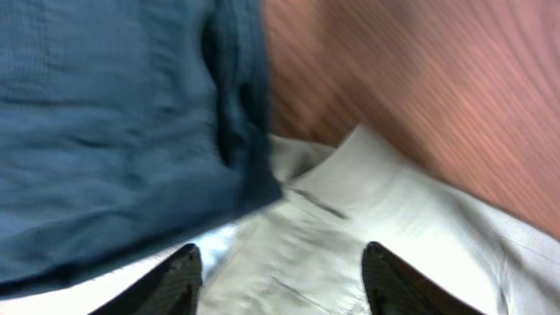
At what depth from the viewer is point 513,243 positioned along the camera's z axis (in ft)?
0.88

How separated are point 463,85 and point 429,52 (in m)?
0.04

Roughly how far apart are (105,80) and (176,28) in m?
0.05

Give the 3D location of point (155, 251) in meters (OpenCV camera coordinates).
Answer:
(-0.076, 0.056, 0.169)

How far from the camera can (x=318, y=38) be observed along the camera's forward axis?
0.681 feet

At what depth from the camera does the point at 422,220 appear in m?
0.25

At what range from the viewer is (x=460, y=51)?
23.0 cm

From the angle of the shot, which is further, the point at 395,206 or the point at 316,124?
the point at 395,206

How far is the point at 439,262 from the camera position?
255 millimetres

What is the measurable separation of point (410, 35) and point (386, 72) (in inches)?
1.37

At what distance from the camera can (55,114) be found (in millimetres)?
149

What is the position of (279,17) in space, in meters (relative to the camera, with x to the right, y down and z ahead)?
(-0.002, -0.099, 0.200)

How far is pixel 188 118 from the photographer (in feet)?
0.52

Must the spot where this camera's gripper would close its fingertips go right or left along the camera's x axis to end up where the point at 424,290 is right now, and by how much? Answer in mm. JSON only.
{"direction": "right", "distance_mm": 32}

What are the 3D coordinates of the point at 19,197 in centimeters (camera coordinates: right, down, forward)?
(-13.9, 2.1, 14.9)

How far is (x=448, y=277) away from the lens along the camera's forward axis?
0.26 meters

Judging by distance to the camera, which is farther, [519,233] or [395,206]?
[519,233]

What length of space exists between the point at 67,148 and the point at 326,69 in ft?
0.56

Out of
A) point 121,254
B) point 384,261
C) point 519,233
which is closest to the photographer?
point 384,261

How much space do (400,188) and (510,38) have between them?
15.8 centimetres

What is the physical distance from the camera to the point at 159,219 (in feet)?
0.56

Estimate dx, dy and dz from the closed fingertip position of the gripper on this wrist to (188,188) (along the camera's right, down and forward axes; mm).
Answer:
(-54, -15, 73)

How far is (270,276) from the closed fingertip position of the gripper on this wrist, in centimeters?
14.4

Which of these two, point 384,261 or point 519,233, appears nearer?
point 384,261

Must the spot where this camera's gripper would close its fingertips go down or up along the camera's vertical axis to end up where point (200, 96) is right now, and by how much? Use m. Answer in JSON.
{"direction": "up", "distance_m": 0.067}

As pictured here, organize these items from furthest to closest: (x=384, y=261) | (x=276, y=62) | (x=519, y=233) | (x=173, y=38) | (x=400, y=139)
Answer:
(x=519, y=233) → (x=400, y=139) → (x=276, y=62) → (x=173, y=38) → (x=384, y=261)

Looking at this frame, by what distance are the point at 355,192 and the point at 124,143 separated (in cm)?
16.8
